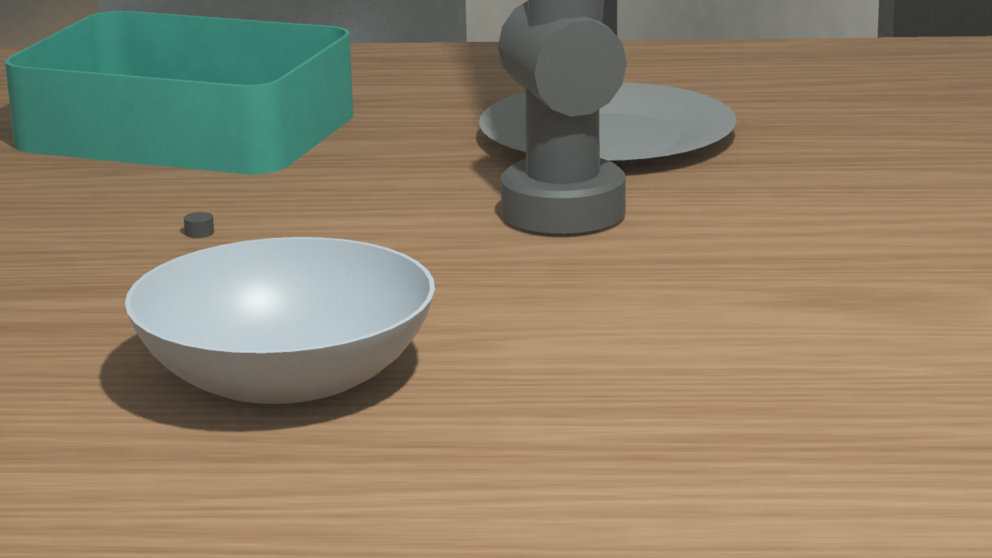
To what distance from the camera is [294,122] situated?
1812 millimetres

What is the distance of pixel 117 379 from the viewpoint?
143.0cm

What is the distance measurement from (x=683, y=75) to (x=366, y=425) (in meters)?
0.752

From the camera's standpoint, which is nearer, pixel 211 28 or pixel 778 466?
pixel 778 466

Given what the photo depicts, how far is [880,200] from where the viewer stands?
1705mm

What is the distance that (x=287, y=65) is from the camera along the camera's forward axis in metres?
1.949

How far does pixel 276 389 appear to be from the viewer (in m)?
1.345

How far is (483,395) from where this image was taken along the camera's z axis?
4.575 ft

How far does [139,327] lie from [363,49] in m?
0.799

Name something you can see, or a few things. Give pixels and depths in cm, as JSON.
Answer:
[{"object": "bowl", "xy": [280, 315], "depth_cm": 148.3}]

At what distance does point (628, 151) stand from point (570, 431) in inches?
20.02

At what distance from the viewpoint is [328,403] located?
1.389m

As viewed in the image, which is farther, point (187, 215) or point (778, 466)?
point (187, 215)

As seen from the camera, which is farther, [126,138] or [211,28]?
[211,28]

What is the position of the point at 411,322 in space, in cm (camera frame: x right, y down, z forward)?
(-5.1, 2.6, 136.5)

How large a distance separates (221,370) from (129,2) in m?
1.852

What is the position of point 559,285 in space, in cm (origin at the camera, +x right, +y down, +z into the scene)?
(4.4, 0.5, 156.0)

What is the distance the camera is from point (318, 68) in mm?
1845
